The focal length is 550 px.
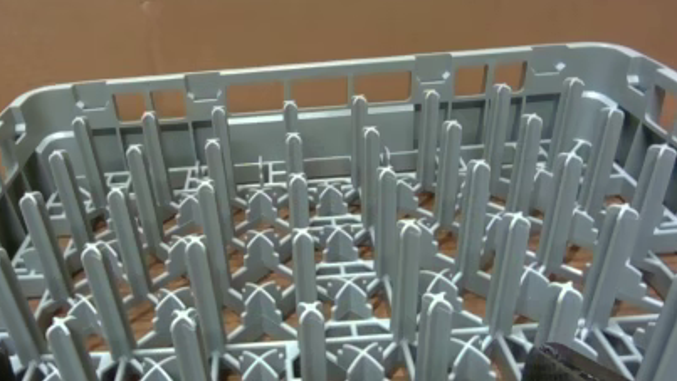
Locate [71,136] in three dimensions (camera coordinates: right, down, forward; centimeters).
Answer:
(-23.2, -4.7, 44.7)

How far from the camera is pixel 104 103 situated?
1.433ft

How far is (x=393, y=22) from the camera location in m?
0.59

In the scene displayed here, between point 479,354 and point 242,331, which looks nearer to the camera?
point 479,354

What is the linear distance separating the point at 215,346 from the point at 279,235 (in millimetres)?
129

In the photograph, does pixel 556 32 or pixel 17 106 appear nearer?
pixel 17 106

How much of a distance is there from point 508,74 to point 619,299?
0.21 meters

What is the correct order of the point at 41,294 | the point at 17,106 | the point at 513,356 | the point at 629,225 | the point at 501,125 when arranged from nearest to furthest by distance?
the point at 629,225
the point at 513,356
the point at 41,294
the point at 17,106
the point at 501,125

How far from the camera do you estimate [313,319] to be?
22.6cm

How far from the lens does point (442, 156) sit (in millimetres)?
401

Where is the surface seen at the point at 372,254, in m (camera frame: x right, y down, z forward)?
(0.023, 0.046, 0.403)

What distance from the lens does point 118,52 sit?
1.880 feet

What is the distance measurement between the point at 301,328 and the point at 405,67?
0.28 m

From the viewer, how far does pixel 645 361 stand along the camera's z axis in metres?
0.27

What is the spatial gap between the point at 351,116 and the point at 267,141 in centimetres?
7.5

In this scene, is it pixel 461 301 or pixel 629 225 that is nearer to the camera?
pixel 629 225

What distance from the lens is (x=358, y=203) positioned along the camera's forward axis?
17.98 inches

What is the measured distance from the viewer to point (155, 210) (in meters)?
0.38

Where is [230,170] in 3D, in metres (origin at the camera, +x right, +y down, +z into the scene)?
(-0.089, -0.017, 0.440)

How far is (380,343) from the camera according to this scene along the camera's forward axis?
32.0 cm

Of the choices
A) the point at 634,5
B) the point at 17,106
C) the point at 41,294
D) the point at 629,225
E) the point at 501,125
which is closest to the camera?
the point at 629,225

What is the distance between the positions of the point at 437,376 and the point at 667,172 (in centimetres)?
19.4

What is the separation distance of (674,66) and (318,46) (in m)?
0.40
